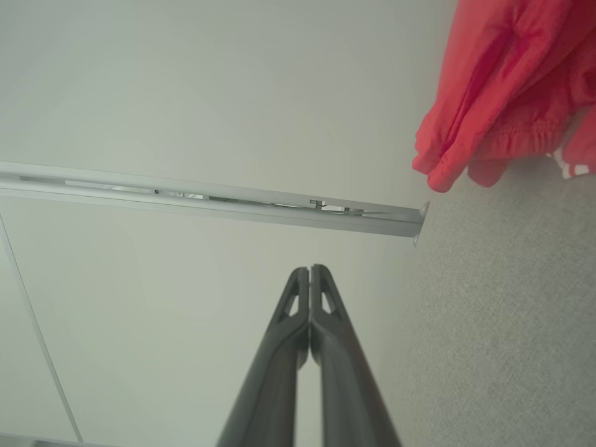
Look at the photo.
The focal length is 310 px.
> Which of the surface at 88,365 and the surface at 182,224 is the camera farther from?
surface at 88,365
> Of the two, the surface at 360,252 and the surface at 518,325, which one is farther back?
surface at 360,252
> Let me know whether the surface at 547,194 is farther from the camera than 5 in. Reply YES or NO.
YES.
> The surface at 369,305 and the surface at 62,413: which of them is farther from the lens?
surface at 62,413
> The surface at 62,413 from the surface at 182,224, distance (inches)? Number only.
32.3
